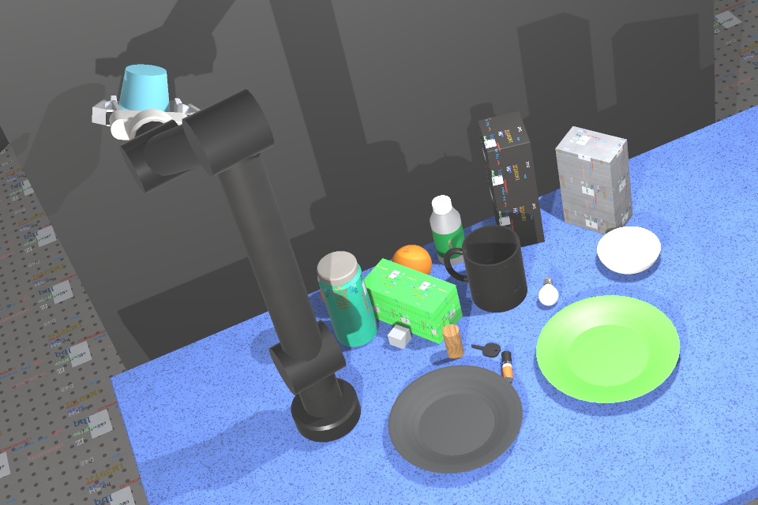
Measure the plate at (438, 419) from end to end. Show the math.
Physical span ≈ 19.0 cm
Opposite edges: (388, 419), (522, 419)
Span in the image = 522 - 388 = 134 px
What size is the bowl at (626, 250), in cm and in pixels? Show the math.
Physical span ≈ 9.4 cm
Opposite edges: (597, 250), (659, 250)
Span in the image = 659 - 597 = 62 px
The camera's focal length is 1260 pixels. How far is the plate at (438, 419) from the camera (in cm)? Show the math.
Distance from the camera = focal length * physical span / span in the image = 1260 * 19.0 / 134 = 178.7 cm
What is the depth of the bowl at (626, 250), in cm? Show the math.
Distance from the camera = focal length * physical span / span in the image = 1260 * 9.4 / 62 = 191.0 cm
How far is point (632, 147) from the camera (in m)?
2.59
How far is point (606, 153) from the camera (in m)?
1.89
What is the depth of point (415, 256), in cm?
196.5
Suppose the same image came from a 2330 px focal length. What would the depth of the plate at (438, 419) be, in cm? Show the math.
Distance from the camera = focal length * physical span / span in the image = 2330 * 19.0 / 134 = 330.4 cm
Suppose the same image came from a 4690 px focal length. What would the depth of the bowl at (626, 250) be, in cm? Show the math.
Distance from the camera = focal length * physical span / span in the image = 4690 * 9.4 / 62 = 711.1 cm
